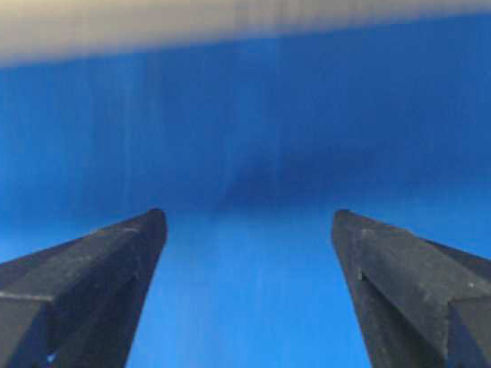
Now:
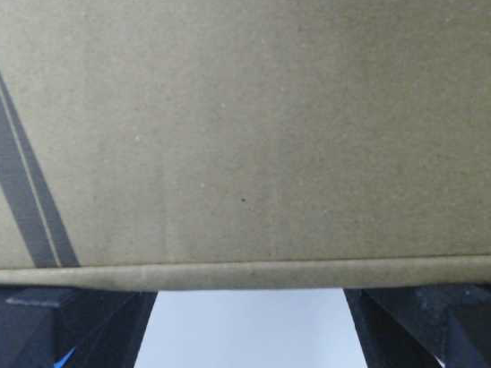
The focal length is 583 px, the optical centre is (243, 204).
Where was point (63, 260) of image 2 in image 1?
out of view
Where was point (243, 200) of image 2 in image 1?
out of view
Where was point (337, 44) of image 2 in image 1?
out of view
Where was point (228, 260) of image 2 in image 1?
out of view
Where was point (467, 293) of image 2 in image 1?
on the gripper
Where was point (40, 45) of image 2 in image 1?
out of view
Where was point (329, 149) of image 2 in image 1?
out of view
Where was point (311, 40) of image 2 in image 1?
out of view
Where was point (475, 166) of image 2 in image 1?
out of view
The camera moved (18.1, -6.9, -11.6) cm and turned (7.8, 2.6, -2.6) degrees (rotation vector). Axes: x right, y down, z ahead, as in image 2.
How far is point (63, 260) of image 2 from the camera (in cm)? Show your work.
In image 1: out of view, so can't triangulate
Estimated depth ≈ 10.0 cm
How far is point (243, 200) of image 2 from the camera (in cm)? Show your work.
In image 1: out of view, so can't triangulate
Estimated depth ≈ 9.4 cm
